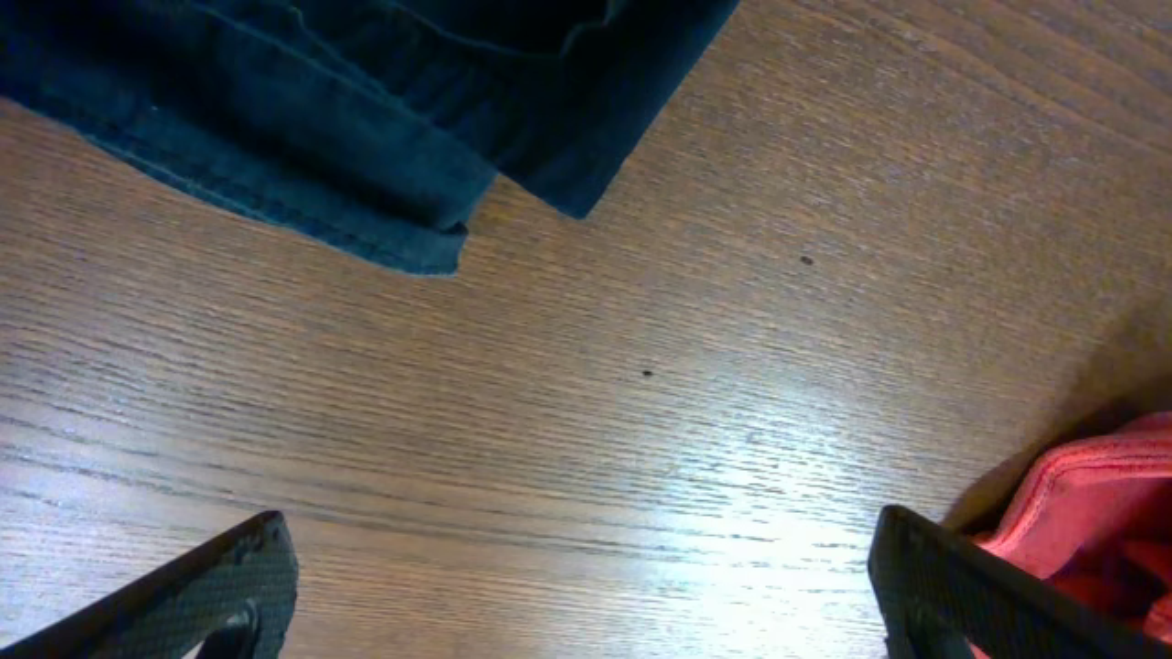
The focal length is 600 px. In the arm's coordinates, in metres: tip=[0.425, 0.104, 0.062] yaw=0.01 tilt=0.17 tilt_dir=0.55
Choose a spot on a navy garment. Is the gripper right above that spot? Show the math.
Navy garment: pixel (336, 116)
Where the gripper would land: (547, 361)
Offset right in the image ≈ -0.037 m
Offset up in the image ≈ 0.063 m
Image right, in the arm's axes = (cos(yaw), sin(yaw)) = (cos(0.01), sin(0.01)) = (1.000, 0.010)
Image up, in the arm's axes = (-sin(yaw), cos(yaw)) = (-0.010, 1.000)
Move = offset right × image right + offset up × image up = -0.037 × (1.000, 0.010) + 0.063 × (-0.010, 1.000) = (-0.038, 0.063) m
New position = tip + move = (0.425, 0.104) + (-0.038, 0.063) = (0.387, 0.167) m
Length of the move = √((-0.038)² + 0.063²) = 0.074 m
Lined up (within 0.02 m)? 0.074 ≥ 0.02, so no
